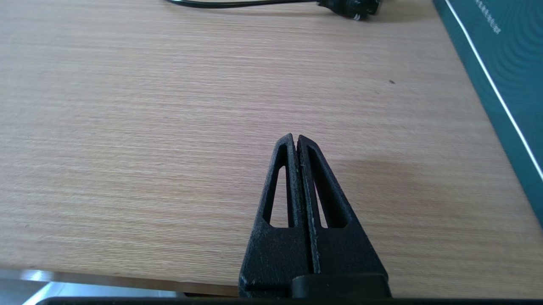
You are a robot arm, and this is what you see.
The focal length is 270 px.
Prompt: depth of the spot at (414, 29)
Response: I'd estimate 22.6 centimeters.

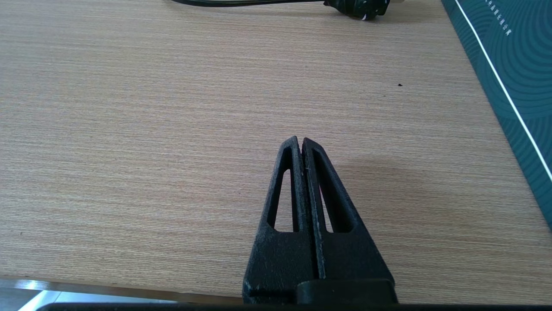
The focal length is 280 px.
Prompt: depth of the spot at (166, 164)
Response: I'd estimate 15.7 centimeters.

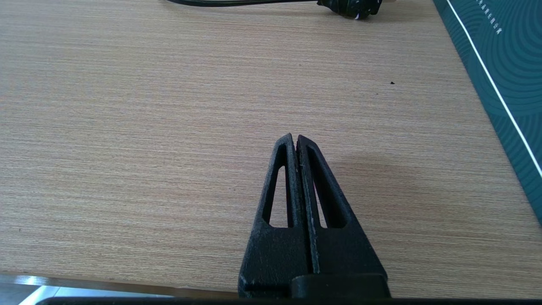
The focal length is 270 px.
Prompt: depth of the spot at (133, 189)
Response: I'd estimate 14.6 centimeters.

